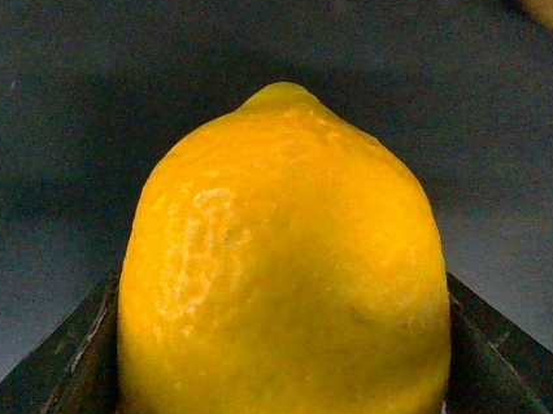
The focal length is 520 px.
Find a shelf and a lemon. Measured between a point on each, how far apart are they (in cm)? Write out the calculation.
Shelf: pixel (9, 11), depth ~ 15.1 cm
Lemon: pixel (281, 245), depth ~ 7.4 cm
Gap in the image plane ~ 9.3 cm
Depth gap = 15.1 - 7.4 = 7.7 cm
Distance = sqrt(gap in the image plane**2 + depth gap**2) = sqrt(9.3**2 + 7.7**2) = 12.1 cm
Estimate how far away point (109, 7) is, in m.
0.15
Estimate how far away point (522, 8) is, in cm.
15.2
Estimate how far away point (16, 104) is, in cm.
15.0
